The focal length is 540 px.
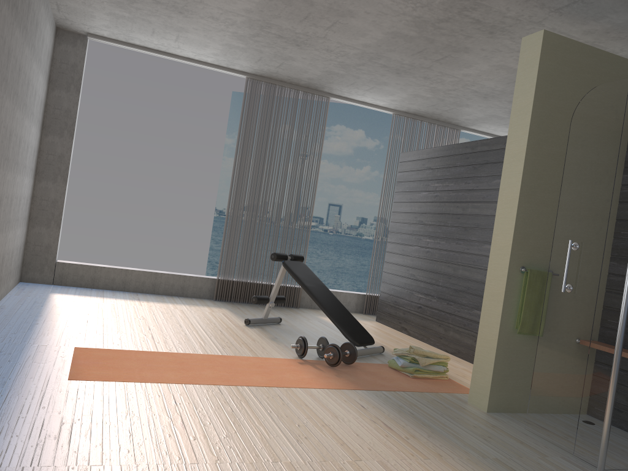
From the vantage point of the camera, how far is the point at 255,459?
7.62 feet

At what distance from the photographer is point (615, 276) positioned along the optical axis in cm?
283

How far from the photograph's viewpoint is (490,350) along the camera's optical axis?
3576 millimetres

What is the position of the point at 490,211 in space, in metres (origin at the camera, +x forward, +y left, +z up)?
(5.10, -1.66, 0.23)

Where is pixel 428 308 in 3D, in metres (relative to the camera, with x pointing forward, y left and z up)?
(5.83, -1.23, -0.78)

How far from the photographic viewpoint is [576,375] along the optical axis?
9.75 ft

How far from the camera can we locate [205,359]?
383 cm

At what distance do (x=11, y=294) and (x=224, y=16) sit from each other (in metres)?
3.26

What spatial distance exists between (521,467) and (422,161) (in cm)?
418

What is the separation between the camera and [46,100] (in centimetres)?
586

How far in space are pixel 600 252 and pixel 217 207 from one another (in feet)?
117

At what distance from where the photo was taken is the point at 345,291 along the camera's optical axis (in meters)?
7.37

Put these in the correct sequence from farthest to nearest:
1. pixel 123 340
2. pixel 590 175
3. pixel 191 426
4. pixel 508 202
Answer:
pixel 123 340 > pixel 508 202 > pixel 590 175 > pixel 191 426

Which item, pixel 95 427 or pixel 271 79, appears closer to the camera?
pixel 95 427

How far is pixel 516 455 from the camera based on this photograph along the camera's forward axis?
9.27ft

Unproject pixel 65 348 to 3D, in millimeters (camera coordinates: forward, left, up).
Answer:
(3578, 1636, -744)

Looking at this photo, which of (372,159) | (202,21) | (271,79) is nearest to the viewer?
(202,21)

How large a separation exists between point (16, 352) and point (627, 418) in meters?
3.49

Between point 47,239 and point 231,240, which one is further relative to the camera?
point 231,240

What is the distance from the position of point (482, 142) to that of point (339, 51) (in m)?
1.66

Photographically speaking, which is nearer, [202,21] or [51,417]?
[51,417]

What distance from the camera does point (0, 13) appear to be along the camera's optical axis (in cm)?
327

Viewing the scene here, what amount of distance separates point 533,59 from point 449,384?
2.39 m
